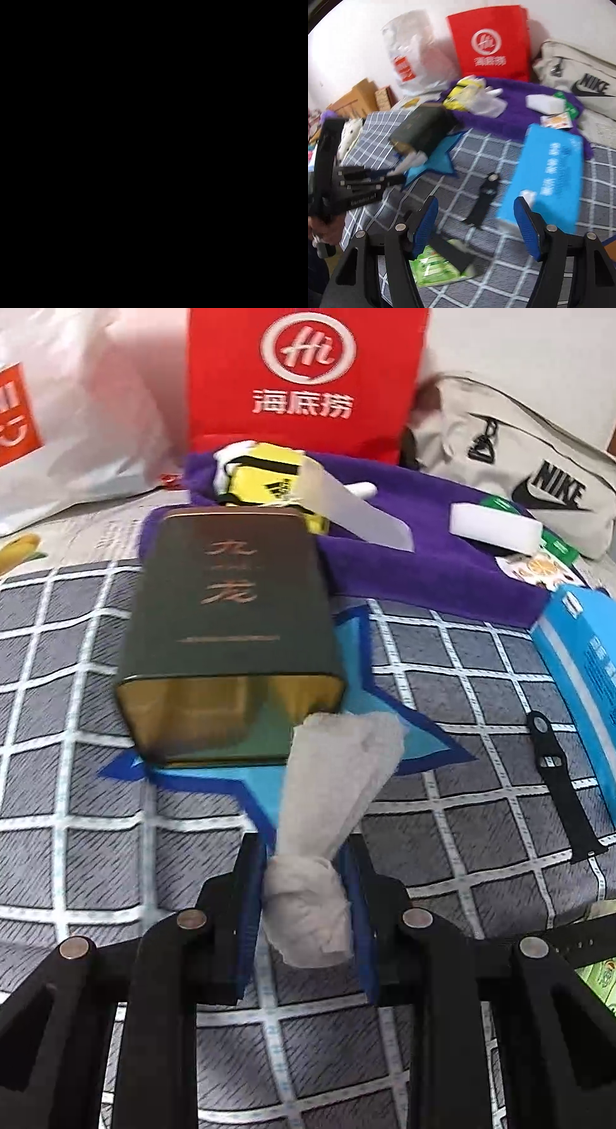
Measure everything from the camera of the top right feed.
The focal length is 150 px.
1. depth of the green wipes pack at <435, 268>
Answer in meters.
0.129 m.
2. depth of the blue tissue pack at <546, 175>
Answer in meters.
0.141 m.
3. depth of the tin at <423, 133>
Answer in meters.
0.257 m.
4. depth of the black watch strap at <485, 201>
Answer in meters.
0.202 m.
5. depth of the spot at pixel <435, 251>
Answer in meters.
0.142 m.
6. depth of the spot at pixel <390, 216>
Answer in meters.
0.218 m.
